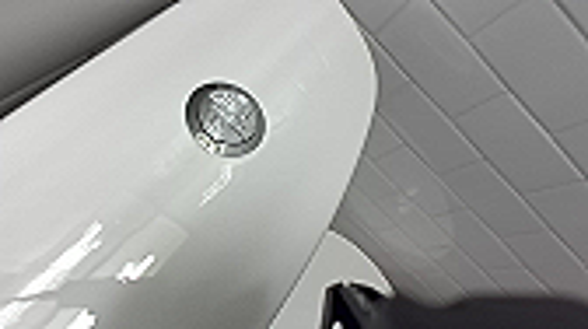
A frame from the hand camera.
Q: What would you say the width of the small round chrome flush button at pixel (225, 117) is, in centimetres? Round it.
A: It's about 5 cm across.
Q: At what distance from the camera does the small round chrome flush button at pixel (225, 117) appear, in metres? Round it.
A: It's 0.22 m away.
